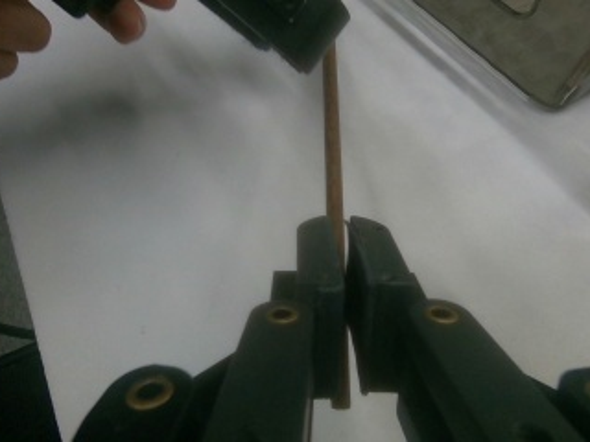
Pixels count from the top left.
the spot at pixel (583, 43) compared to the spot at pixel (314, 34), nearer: the spot at pixel (314, 34)
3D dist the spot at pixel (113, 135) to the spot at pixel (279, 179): 8.5 cm
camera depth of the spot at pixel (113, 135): 19.5 cm
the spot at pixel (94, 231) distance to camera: 16.9 cm
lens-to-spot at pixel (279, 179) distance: 18.0 cm
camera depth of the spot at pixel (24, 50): 16.3 cm
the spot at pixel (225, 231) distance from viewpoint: 16.8 cm
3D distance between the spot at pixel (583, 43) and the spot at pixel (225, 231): 17.0 cm
